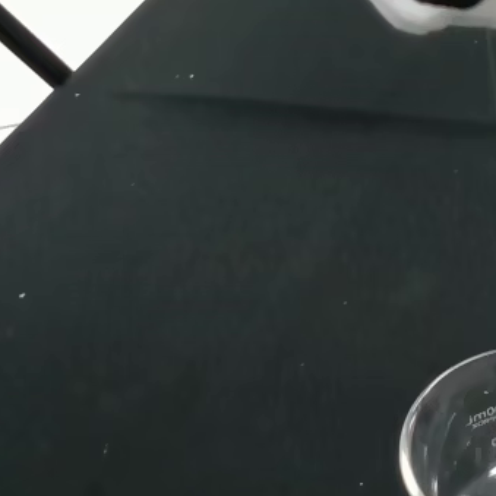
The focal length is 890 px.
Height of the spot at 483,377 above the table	9.3 centimeters
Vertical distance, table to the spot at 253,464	0.0 centimeters
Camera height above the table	30.8 centimeters
